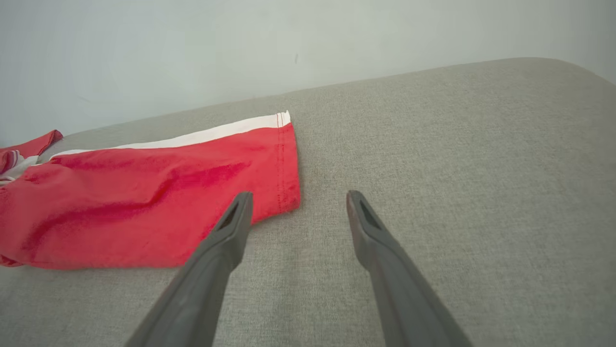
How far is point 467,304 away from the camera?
0.455 ft

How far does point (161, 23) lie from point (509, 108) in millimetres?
583

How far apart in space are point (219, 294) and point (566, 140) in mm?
301

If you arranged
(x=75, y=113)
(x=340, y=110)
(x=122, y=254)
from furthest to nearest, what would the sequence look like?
(x=75, y=113)
(x=340, y=110)
(x=122, y=254)

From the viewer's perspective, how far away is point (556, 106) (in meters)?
0.24

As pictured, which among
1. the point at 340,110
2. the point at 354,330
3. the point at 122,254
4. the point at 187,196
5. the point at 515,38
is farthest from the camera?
the point at 515,38

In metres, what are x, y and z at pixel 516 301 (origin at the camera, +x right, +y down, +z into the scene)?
(0.125, 0.077, 0.134)

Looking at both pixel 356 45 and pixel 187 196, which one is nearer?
pixel 187 196

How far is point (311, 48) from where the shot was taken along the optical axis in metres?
0.47

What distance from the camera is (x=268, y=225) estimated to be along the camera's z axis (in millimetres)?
195

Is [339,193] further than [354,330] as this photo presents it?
Yes

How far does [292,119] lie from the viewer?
0.30 metres

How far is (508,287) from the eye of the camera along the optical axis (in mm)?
139

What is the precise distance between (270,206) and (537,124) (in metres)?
0.27

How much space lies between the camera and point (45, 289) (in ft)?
0.65

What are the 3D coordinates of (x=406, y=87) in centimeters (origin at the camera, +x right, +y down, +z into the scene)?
(13.4, -11.2, 31.3)

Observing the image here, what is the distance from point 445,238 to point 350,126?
14.9 cm

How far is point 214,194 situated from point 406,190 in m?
0.17

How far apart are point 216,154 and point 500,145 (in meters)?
0.27

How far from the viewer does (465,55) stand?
455 millimetres

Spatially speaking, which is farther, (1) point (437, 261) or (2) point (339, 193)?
(2) point (339, 193)

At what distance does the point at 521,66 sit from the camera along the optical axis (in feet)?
1.05

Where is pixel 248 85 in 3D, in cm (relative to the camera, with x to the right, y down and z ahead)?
(-13.0, -19.4, 53.3)
